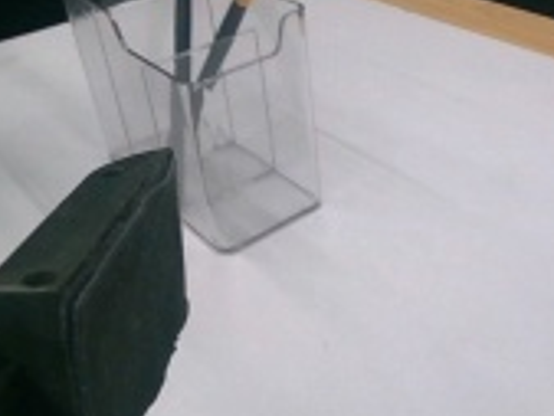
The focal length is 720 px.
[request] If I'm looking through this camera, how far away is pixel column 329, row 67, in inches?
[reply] about 19.0 inches
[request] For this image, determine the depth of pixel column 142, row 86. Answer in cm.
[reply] about 31.6 centimetres
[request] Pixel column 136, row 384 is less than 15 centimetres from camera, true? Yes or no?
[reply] yes
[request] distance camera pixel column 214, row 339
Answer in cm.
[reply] about 28.8 centimetres
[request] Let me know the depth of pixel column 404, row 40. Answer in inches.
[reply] about 19.9 inches
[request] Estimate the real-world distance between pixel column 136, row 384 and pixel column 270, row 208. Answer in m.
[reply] about 0.253 metres
